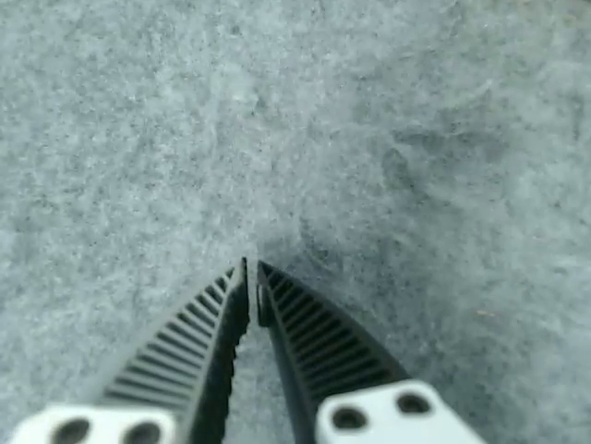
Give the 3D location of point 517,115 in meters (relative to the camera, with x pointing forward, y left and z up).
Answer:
(0.150, -0.080, 0.040)

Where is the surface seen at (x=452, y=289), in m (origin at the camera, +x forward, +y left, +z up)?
(0.139, -0.052, -0.021)

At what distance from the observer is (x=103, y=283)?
0.143m

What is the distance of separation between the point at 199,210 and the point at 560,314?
0.125 metres

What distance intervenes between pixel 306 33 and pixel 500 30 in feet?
0.239

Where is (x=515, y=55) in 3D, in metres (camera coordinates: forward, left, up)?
(0.154, -0.082, 0.063)

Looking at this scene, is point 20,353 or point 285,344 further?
point 20,353

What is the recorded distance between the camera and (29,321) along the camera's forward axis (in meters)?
0.141

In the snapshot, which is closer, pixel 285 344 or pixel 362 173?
pixel 285 344

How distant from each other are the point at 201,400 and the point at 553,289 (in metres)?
0.119

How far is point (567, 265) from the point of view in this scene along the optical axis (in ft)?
0.458

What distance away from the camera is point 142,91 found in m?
0.156

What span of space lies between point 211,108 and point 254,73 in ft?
0.068

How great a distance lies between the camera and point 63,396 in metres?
0.135

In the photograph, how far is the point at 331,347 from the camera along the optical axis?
0.093m

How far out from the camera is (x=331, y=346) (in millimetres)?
94

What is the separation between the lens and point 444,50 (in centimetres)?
15.6

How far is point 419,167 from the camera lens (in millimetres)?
147

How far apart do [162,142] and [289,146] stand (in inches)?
1.81

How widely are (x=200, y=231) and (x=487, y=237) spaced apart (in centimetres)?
9.8
